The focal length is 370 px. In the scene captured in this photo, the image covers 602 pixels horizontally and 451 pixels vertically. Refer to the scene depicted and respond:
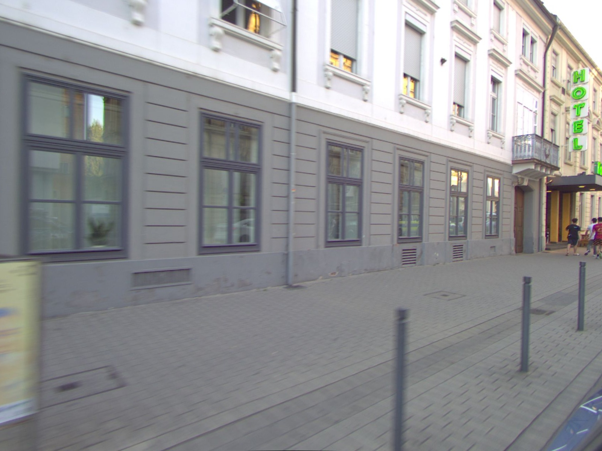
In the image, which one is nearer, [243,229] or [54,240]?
[54,240]

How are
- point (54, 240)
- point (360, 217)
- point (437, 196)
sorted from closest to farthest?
point (54, 240)
point (360, 217)
point (437, 196)

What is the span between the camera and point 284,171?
7875mm

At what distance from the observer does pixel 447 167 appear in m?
12.6

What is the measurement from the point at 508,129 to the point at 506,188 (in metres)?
2.42

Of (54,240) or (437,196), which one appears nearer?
(54,240)

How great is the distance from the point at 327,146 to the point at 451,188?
611 centimetres

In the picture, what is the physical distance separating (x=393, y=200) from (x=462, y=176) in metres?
4.73

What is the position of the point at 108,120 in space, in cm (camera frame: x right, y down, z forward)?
(-322, -170, 614)

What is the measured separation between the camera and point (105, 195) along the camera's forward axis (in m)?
6.12

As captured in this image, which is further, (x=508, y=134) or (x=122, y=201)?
(x=508, y=134)

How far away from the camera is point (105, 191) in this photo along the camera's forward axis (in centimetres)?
612

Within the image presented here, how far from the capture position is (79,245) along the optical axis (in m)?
5.36

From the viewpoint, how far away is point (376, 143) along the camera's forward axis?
999cm

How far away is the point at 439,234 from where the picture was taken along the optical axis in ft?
40.7

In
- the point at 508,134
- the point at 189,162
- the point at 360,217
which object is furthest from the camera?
the point at 508,134

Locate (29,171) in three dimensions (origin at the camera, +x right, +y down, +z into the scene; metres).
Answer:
(-3.79, -0.72, 5.13)

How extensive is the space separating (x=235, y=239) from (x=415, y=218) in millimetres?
6596

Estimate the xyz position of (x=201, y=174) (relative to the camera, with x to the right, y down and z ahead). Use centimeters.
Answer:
(-196, -97, 732)

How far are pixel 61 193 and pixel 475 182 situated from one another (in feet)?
43.3

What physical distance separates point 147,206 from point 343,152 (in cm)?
498

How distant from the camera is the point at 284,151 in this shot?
7.87m

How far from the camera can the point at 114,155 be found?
5.67 m
